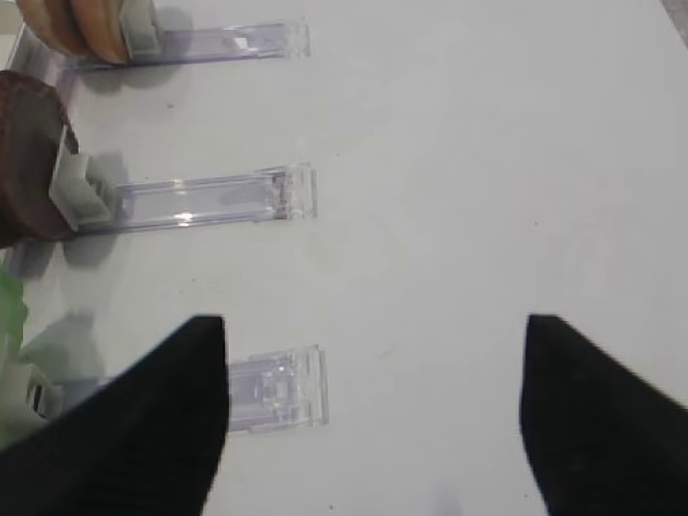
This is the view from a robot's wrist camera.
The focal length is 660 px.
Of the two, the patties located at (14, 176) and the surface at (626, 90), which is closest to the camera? It's the patties located at (14, 176).
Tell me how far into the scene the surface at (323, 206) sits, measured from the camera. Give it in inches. It's roughly 15.7 inches from the lens.
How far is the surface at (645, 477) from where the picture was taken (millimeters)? It's about 73 millimeters away.
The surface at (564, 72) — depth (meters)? It's 0.450 meters away.
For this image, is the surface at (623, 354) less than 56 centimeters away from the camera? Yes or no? yes
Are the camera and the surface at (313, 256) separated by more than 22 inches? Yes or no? no
